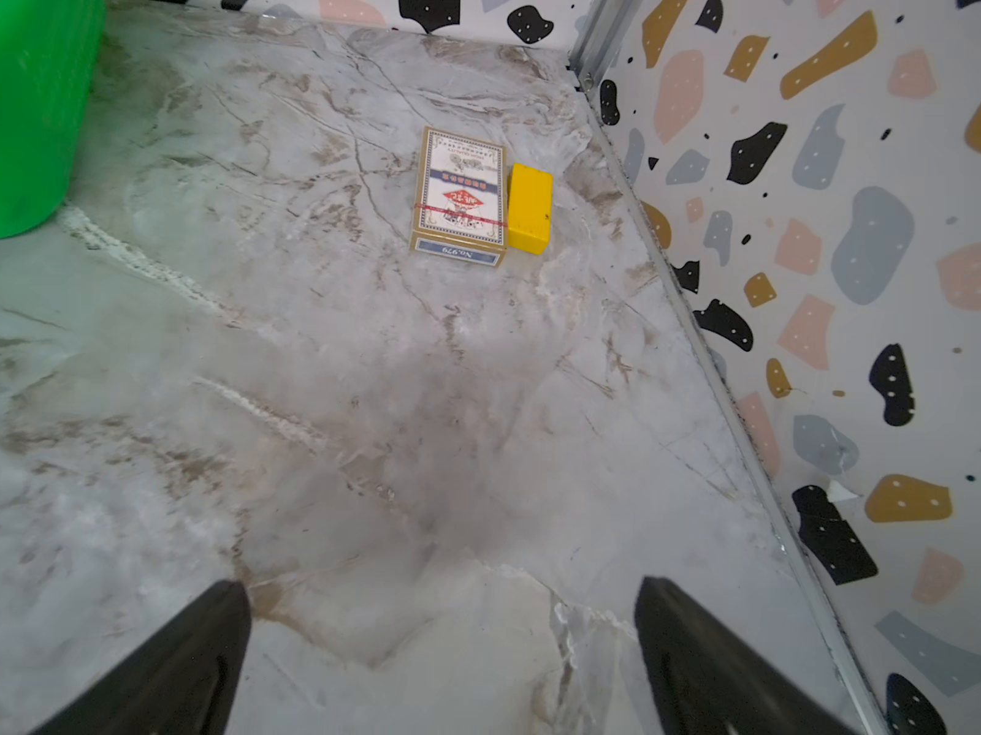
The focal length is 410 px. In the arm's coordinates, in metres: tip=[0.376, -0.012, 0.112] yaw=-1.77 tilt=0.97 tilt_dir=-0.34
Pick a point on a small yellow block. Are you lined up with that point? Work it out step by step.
Small yellow block: at (528, 207)
Spot straight below the gripper: (402, 600)
Error right in the image ~ 0.070 m
Error up in the image ~ 0.217 m
Image right, in the arm's axes = (cos(yaw), sin(yaw)) = (cos(-1.77), sin(-1.77)) = (-0.198, -0.980)
Image up, in the arm's axes = (-sin(yaw), cos(yaw)) = (0.980, -0.198)
Move = error right * image right + error up * image up = 0.070 * (-0.198, -0.980) + 0.217 * (0.980, -0.198) = (0.199, -0.112) m
Goal = tip + move = (0.376, -0.012) + (0.199, -0.112) = (0.575, -0.124) m
Distance to move = sqrt(0.199**2 + (-0.112)**2) = 0.228 m
Lined up (within 0.02 m)? 0.228 >= 0.02, so no
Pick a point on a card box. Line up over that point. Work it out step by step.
Card box: at (461, 192)
Spot straight below the gripper: (402, 600)
Error right in the image ~ 0.022 m
Error up in the image ~ 0.213 m
Image right, in the arm's axes = (cos(yaw), sin(yaw)) = (cos(-1.77), sin(-1.77)) = (-0.198, -0.980)
Image up, in the arm's axes = (-sin(yaw), cos(yaw)) = (0.980, -0.198)
Move = error right * image right + error up * image up = 0.022 * (-0.198, -0.980) + 0.213 * (0.980, -0.198) = (0.204, -0.064) m
Goal = tip + move = (0.376, -0.012) + (0.204, -0.064) = (0.580, -0.076) m
Distance to move = sqrt(0.204**2 + (-0.064)**2) = 0.214 m
Already lined up (within 0.02 m)? 0.214 >= 0.02, so no
